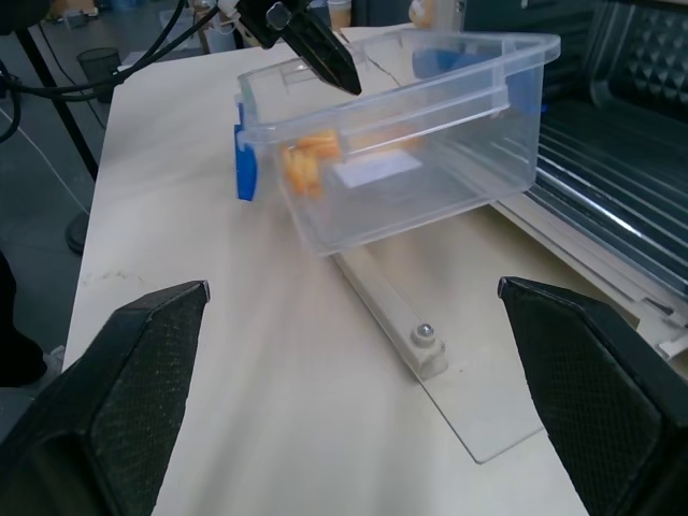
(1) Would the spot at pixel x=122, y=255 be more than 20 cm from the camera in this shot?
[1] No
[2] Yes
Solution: 2
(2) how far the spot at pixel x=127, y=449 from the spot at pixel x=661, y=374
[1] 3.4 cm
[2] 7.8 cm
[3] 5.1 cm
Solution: 2
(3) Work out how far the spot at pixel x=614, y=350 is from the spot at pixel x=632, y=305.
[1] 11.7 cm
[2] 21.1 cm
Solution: 2
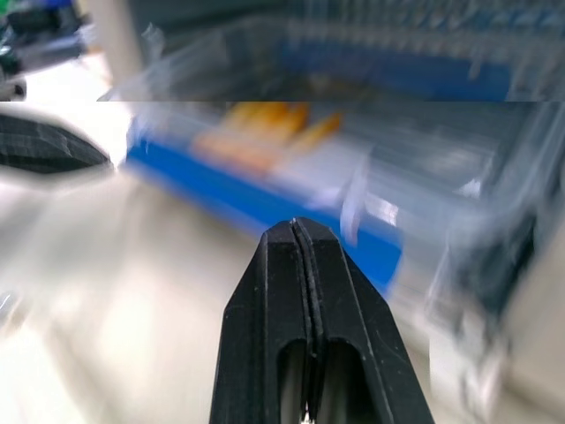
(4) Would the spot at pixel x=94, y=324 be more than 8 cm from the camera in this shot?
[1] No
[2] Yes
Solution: 2
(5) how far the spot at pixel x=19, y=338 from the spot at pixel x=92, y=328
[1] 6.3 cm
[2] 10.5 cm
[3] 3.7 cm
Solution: 3
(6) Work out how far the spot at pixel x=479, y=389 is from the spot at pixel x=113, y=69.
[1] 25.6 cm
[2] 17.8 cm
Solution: 1
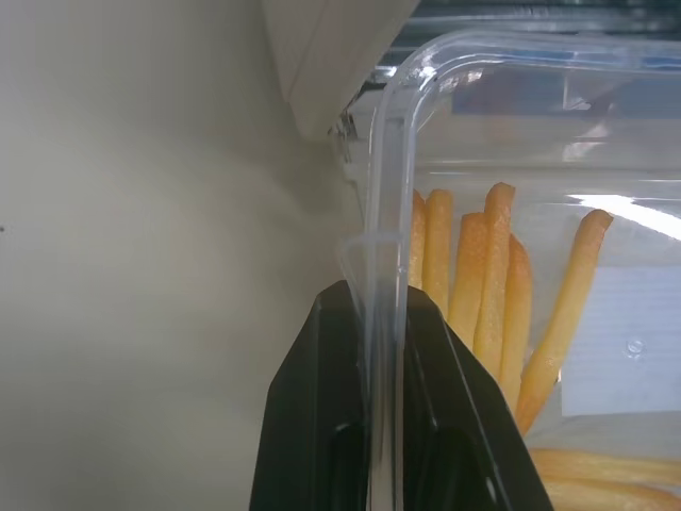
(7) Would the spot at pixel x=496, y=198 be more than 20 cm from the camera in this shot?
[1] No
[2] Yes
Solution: 1
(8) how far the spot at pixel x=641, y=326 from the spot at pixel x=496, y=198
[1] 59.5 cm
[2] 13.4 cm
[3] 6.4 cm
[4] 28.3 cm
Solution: 3
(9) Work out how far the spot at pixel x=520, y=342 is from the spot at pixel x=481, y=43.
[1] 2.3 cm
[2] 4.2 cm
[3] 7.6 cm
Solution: 3
